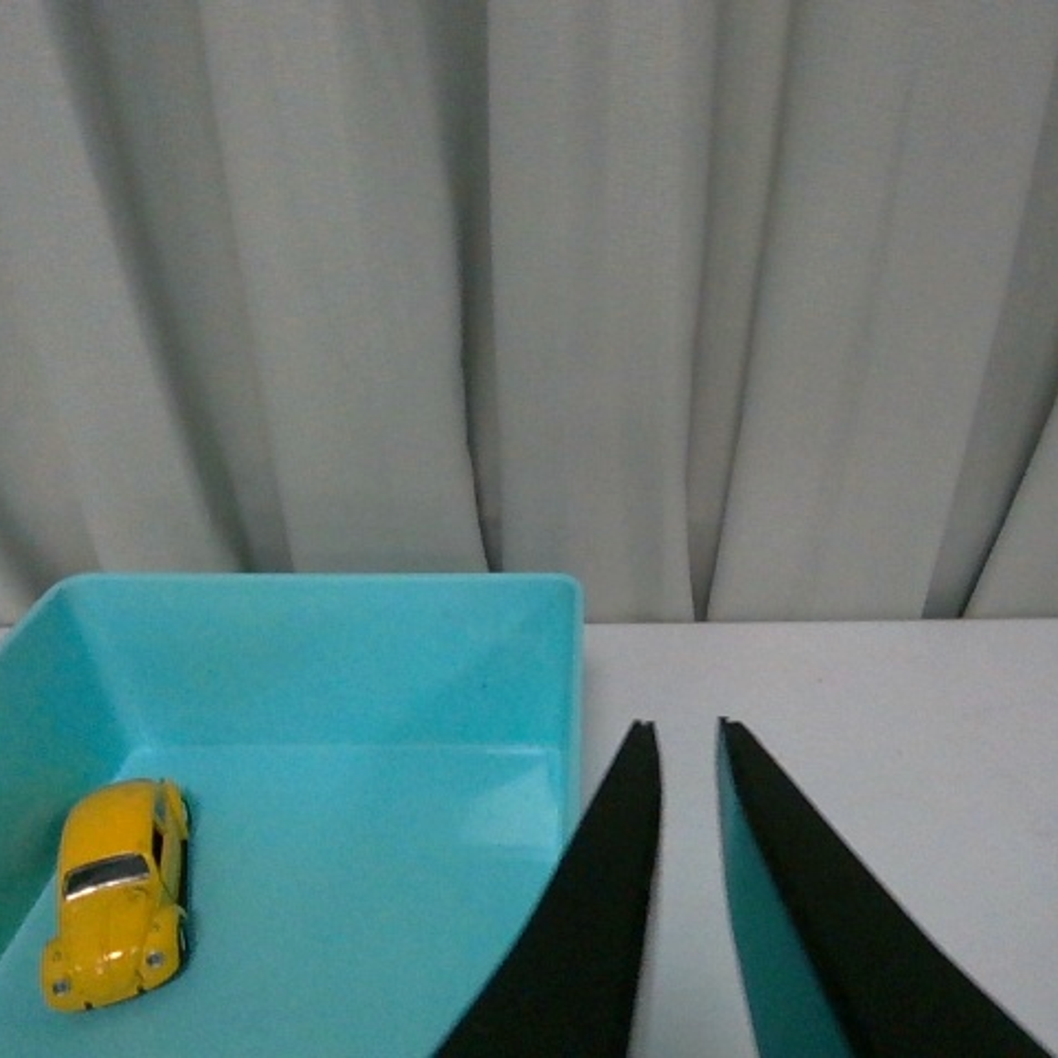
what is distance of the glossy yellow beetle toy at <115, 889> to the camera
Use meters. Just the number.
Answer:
0.334
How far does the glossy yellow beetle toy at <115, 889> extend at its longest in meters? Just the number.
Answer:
0.089
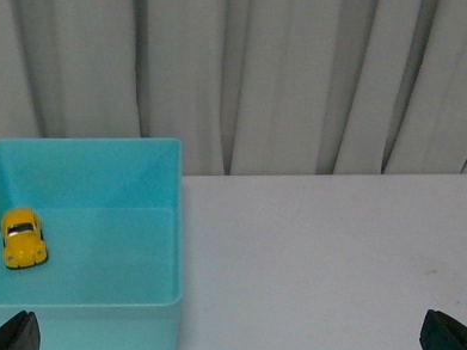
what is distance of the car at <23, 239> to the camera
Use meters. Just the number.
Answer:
0.517
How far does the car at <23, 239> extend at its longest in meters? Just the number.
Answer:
0.068
